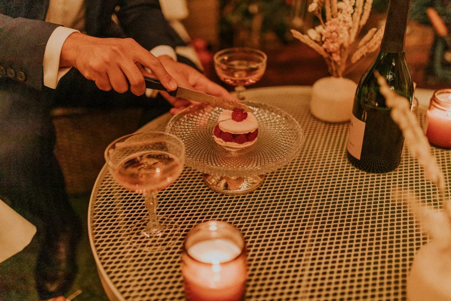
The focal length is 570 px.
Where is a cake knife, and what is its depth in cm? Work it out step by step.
Pixel: (196, 96)
Opposite edges: (146, 82), (252, 110)
Span in pixels = sqrt((252 - 146)^2 + (110 - 82)^2) = 110 px
Real span: about 16.3 cm
Depth = focal length * real span / span in pixels = 570 * 16.3 / 110 = 84.5 cm
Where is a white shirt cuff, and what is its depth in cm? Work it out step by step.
Pixel: (54, 57)
Opposite edges: (49, 87), (61, 26)
Span in pixels = sqrt((61 - 49)^2 + (87 - 26)^2) = 62 px
Real span: about 9.3 cm
Depth = focal length * real span / span in pixels = 570 * 9.3 / 62 = 85.5 cm
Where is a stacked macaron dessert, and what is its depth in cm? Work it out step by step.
Pixel: (236, 129)
Opposite edges: (212, 137), (258, 123)
Span in pixels = sqrt((258 - 212)^2 + (137 - 123)^2) = 48 px
Real span: about 6.9 cm
Depth = focal length * real span / span in pixels = 570 * 6.9 / 48 = 81.9 cm
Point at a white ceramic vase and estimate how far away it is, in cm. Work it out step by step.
Pixel: (333, 98)
Opposite edges: (320, 119), (345, 78)
Span in pixels = sqrt((345 - 320)^2 + (119 - 78)^2) = 48 px
Real span: about 8.1 cm
Depth = focal length * real span / span in pixels = 570 * 8.1 / 48 = 96.2 cm
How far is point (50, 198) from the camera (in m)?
0.978
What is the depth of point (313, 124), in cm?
95.7
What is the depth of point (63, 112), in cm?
116.3
